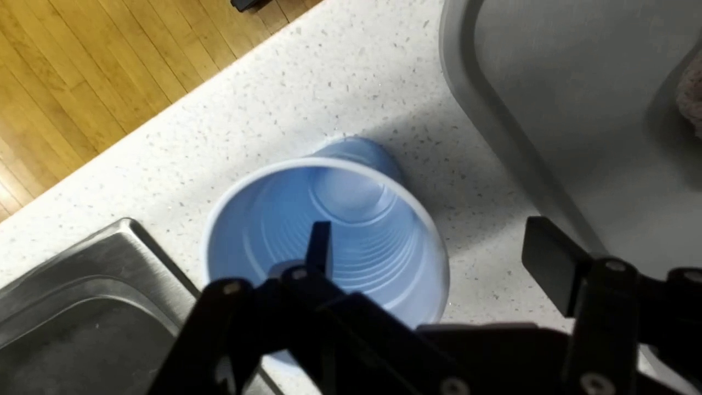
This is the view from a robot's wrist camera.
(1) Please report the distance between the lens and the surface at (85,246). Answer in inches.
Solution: The surface at (85,246) sits about 11.4 inches away.
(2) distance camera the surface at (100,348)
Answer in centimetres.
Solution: 34.4 centimetres, roughly.
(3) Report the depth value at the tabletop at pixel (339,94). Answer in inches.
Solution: Looks like 9.5 inches.
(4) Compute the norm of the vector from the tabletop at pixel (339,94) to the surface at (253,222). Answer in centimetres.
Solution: Somewhere around 10.0 centimetres.
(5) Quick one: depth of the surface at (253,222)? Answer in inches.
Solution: It's about 7.2 inches away.
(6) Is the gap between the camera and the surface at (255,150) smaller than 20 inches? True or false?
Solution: true
